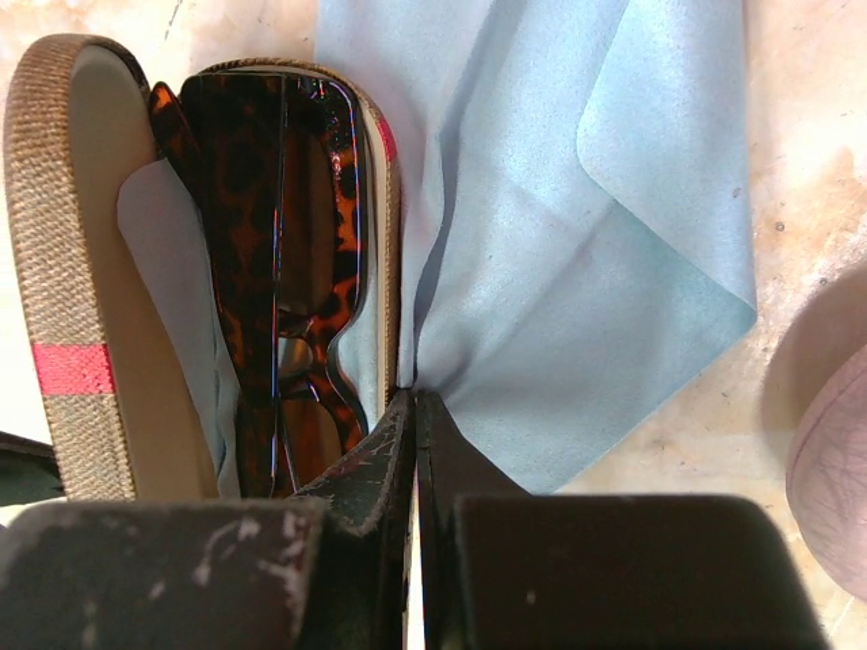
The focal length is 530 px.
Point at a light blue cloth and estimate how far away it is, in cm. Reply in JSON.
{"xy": [571, 134], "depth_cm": 11.3}
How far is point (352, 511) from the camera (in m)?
0.07
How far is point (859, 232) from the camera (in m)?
0.10
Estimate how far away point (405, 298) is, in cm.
13.5
